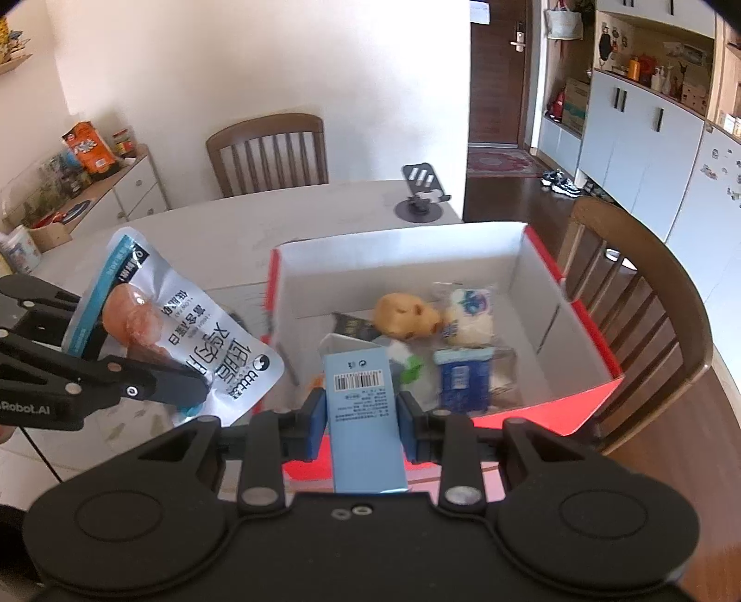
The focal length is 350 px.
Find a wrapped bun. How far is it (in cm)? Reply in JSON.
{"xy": [467, 310], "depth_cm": 34.7}
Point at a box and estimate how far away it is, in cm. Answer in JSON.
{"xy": [398, 236], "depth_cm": 35.0}
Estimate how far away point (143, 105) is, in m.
0.948
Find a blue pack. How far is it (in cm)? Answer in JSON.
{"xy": [462, 379], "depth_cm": 28.0}
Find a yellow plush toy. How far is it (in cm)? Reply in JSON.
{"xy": [408, 315], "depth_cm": 32.9}
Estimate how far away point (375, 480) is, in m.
0.117
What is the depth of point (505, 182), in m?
2.223
